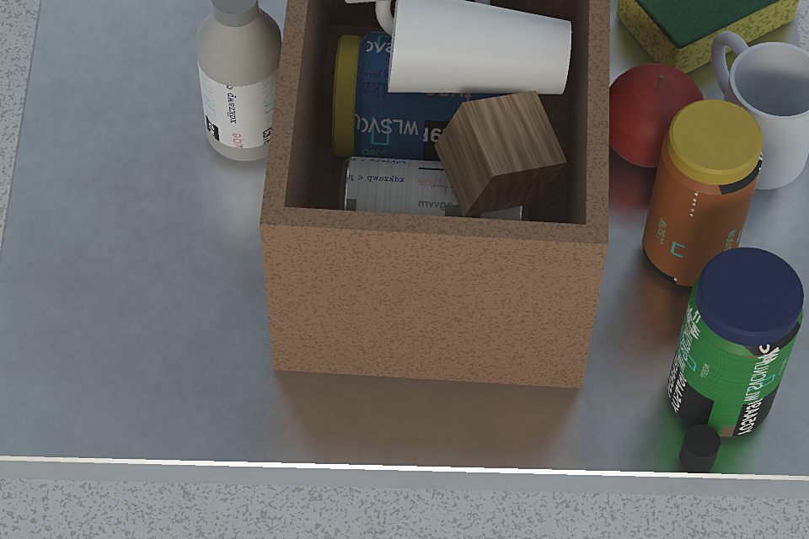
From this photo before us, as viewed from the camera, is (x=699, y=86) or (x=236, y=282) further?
(x=699, y=86)

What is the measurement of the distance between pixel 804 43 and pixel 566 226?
128.9cm

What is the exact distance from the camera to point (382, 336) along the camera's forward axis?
1.210 m

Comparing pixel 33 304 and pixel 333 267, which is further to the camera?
pixel 33 304

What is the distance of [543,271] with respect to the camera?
3.724ft

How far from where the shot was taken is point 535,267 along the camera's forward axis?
1132 millimetres

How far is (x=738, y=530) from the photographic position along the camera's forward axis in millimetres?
1975

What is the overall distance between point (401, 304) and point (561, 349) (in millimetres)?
110

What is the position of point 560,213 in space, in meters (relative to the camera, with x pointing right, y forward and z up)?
(0.106, 1.320, 0.038)

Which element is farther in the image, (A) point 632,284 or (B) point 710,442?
(A) point 632,284

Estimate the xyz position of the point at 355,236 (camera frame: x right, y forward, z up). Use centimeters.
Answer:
(-2.8, 111.6, 1.9)

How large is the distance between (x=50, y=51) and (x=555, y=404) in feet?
1.488

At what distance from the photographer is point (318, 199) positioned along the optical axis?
4.342 feet

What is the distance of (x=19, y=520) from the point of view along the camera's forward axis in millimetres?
1973

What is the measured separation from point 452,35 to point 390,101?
8.9 cm

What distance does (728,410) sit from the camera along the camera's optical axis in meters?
1.197

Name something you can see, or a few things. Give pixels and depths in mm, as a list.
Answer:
- cube (500, 152): 1190 mm
- cup (476, 49): 1199 mm

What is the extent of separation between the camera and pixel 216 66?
1.261 metres
